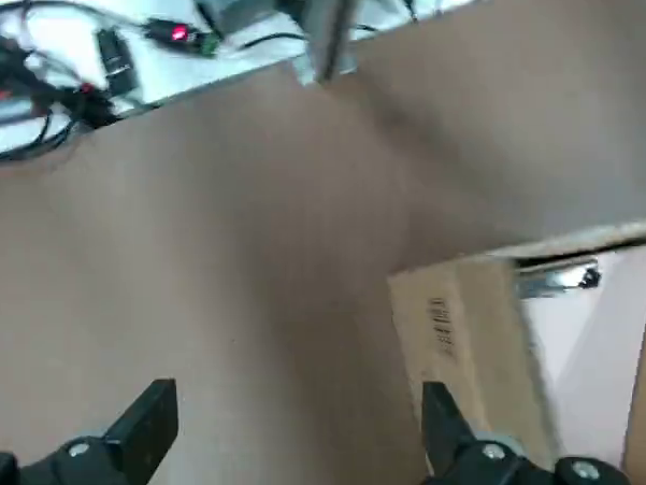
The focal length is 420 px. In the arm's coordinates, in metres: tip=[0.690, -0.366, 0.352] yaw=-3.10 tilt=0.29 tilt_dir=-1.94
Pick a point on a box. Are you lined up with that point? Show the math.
Box: at (459, 321)
Spot straight below the gripper: (288, 333)
Offset right in the image ≈ 0.136 m
Offset up in the image ≈ 0.019 m
Image right, in the arm's axes = (cos(yaw), sin(yaw)) = (cos(-3.10), sin(-3.10)) = (-0.999, -0.042)
Image up, in the arm's axes = (-sin(yaw), cos(yaw)) = (0.042, -0.999)
Move = offset right · image right + offset up · image up = 0.136 · (-0.999, -0.042) + 0.019 · (0.042, -0.999) = (-0.135, -0.025) m
New position = tip + move = (0.690, -0.366) + (-0.135, -0.025) = (0.555, -0.391) m
Distance to move = √((-0.135)² + (-0.025)²) = 0.137 m
Lined up (within 0.02 m)? 0.137 ≥ 0.02, so no
